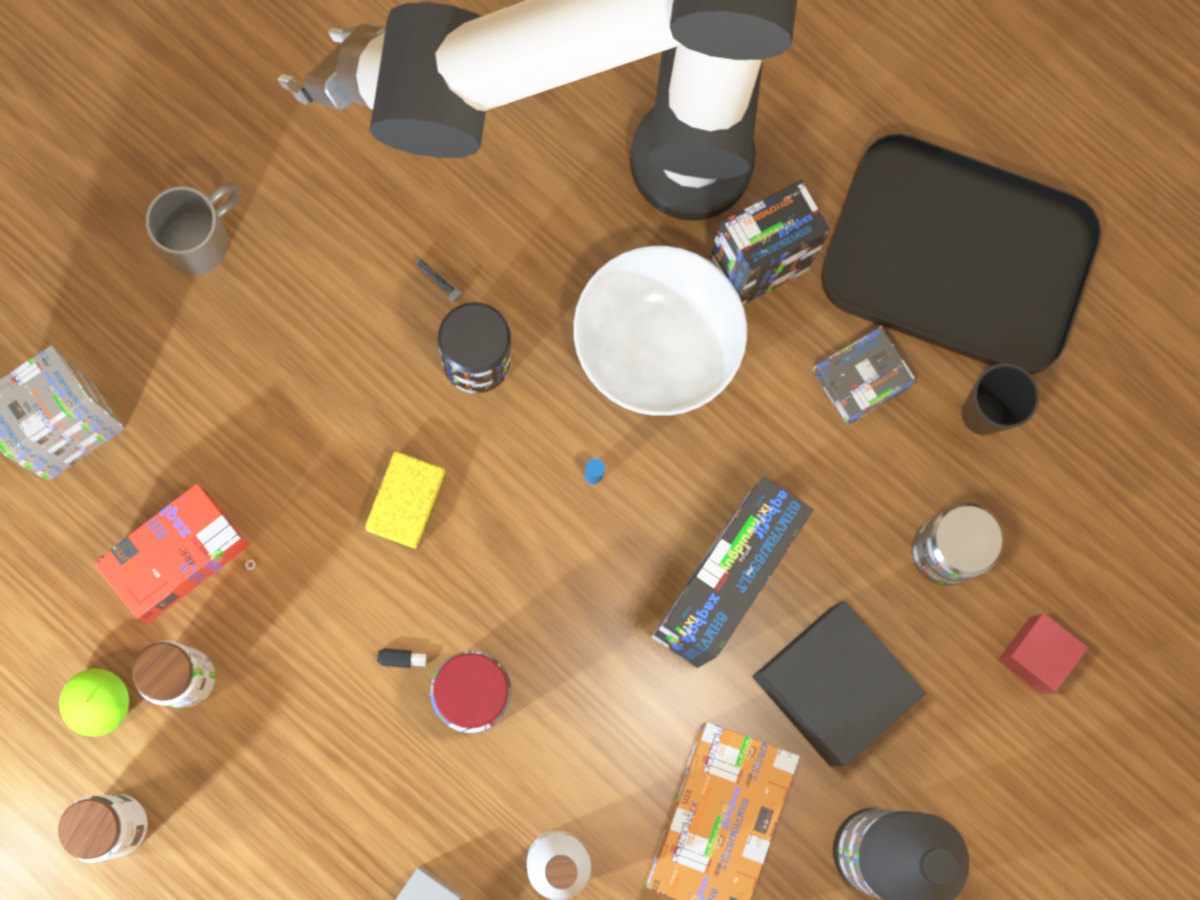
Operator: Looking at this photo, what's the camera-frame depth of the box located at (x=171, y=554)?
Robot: 1.91 m
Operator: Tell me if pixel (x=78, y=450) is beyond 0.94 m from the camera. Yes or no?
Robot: yes
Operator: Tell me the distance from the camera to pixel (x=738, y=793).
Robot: 1.89 m
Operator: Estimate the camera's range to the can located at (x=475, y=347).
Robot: 1.91 m
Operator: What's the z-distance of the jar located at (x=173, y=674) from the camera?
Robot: 1.82 m
